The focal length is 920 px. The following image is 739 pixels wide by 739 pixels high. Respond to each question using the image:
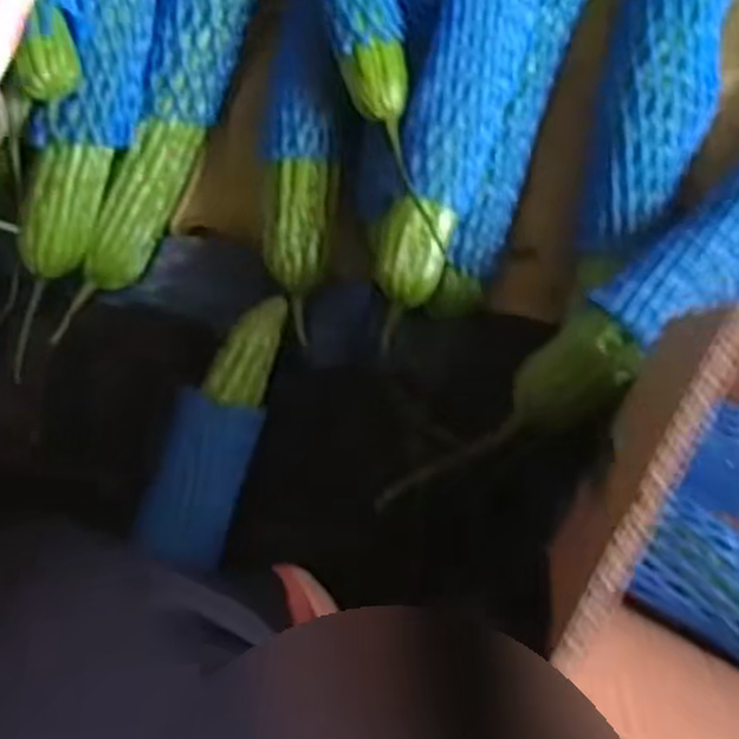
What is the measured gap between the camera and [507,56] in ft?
1.851

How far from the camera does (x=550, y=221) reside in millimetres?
629

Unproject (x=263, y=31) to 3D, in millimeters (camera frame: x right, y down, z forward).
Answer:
(-75, -241, 639)

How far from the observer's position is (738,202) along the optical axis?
534mm

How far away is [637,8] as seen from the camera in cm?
57.9

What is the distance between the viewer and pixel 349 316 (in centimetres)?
65.1

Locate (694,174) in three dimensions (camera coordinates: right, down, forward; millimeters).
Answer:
(222, -134, 601)

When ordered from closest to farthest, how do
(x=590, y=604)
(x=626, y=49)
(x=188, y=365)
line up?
(x=590, y=604), (x=626, y=49), (x=188, y=365)

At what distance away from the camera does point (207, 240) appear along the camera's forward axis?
0.669 m

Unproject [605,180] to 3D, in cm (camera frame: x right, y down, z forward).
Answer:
(15.3, -12.3, 57.1)

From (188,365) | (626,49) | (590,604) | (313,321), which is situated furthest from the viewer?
(188,365)

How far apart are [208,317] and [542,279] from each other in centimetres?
24.7

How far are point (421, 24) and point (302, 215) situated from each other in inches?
5.86

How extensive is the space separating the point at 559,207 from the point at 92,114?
1.045 ft

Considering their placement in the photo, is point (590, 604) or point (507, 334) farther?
point (507, 334)

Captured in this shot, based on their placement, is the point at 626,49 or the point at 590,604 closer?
the point at 590,604

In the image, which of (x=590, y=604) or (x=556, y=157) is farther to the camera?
(x=556, y=157)

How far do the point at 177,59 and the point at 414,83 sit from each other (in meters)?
0.167

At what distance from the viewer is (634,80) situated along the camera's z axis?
56.7 centimetres

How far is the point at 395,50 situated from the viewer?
57.4cm

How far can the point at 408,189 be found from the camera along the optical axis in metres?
0.564

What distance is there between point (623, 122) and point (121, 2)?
1.109 ft

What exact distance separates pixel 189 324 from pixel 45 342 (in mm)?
99
